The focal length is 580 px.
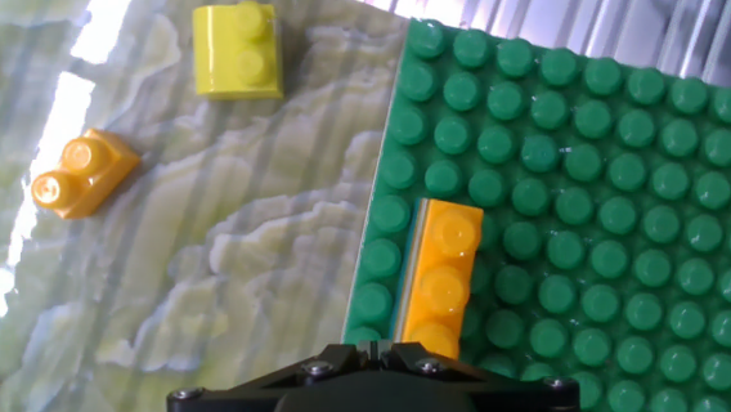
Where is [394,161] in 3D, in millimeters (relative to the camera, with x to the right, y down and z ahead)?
(20, -31, 407)

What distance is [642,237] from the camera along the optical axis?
0.41 m

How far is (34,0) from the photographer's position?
460 millimetres

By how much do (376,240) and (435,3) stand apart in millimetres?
201

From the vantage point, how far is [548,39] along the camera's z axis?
1.527ft

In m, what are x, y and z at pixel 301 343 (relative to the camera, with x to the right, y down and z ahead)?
(-0.051, 0.109, 0.469)

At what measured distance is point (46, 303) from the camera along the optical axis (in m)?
0.47

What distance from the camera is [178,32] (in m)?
0.46

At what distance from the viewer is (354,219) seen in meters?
0.47

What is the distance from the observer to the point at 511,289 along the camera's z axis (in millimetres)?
408

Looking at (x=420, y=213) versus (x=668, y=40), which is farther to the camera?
(x=668, y=40)

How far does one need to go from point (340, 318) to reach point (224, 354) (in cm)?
9.5

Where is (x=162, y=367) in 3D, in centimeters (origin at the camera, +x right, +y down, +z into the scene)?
(-15.9, 12.7, 46.9)

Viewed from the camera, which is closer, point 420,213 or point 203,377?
point 420,213

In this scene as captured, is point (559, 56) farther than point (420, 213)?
Yes

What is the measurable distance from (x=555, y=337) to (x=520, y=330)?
0.02 meters

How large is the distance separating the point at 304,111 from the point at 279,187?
64 mm

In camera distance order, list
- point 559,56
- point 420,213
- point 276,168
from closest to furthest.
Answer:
point 420,213
point 559,56
point 276,168

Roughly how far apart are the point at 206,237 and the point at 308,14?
0.20 meters

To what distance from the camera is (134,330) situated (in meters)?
0.47

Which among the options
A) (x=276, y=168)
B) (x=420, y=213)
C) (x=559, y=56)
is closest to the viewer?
(x=420, y=213)

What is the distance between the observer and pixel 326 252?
18.40 inches

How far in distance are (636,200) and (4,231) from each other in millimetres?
478
